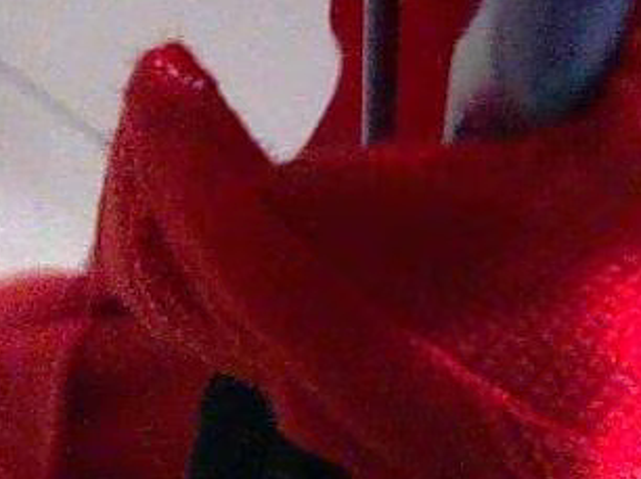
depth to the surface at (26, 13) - 78.2 cm.
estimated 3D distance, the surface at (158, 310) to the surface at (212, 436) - 1.2 cm.
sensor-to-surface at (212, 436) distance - 6.9 cm.
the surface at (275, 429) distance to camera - 6.7 cm.
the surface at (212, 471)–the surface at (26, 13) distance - 79.7 cm.
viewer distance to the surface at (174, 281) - 6.2 cm.
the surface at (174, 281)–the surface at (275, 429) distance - 1.4 cm.
